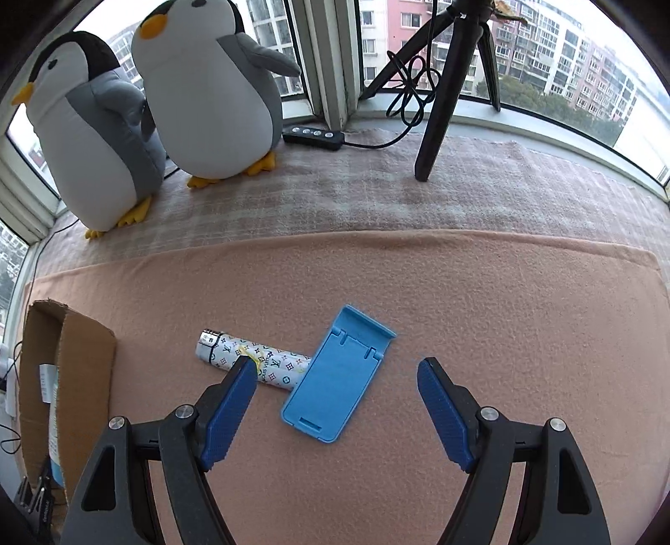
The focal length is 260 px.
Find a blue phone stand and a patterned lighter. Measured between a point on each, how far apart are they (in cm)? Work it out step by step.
Blue phone stand: at (337, 373), depth: about 14.3 cm
Patterned lighter: at (278, 364), depth: about 14.8 cm
Offset in the image plane: about 3.5 cm
Depth offset = 14.8 - 14.3 = 0.5 cm
Straight-line distance = sqrt(offset in the image plane^2 + depth offset^2) = sqrt(3.5^2 + 0.5^2) = 3.5 cm
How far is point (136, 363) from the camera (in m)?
0.17
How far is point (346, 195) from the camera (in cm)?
20.8
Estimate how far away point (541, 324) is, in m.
0.15
